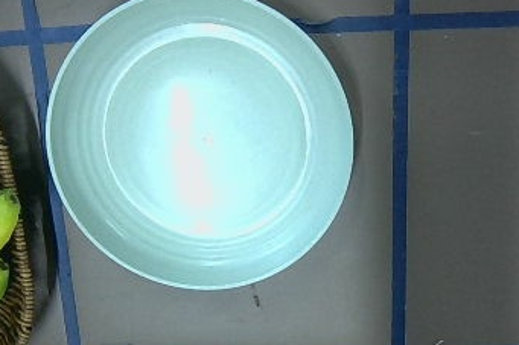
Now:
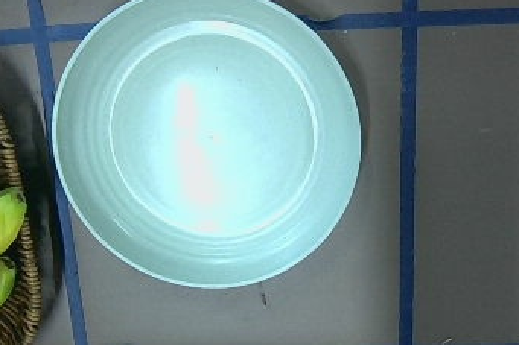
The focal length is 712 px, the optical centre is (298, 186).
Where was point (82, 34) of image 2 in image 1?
[77, 36]
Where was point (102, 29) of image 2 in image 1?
[96, 31]
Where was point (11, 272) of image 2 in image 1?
[4, 273]
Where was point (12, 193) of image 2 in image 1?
[6, 195]
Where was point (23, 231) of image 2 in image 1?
[17, 233]
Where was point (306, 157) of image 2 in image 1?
[299, 159]
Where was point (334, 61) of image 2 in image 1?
[326, 64]
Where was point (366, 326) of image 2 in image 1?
[358, 327]
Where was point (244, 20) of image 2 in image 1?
[237, 23]
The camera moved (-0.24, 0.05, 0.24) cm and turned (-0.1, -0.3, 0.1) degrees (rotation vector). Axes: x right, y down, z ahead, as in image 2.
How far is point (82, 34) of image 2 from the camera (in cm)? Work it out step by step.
In image 1: (77, 36)
Lens distortion: small
Without the rotation = (77, 36) rotated by (0.1, 0.3, -0.1) degrees = (81, 35)
Disparity in x = 81 - 82 = -1 px, too small to triangulate
Depth by eye ≈ 46.2 cm
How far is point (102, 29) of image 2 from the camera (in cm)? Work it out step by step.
In image 1: (96, 31)
Lens distortion: small
Without the rotation = (96, 31) rotated by (0.1, 0.3, -0.1) degrees = (100, 30)
Disparity in x = 100 - 102 = -2 px, too small to triangulate
Depth by eye ≈ 43.7 cm
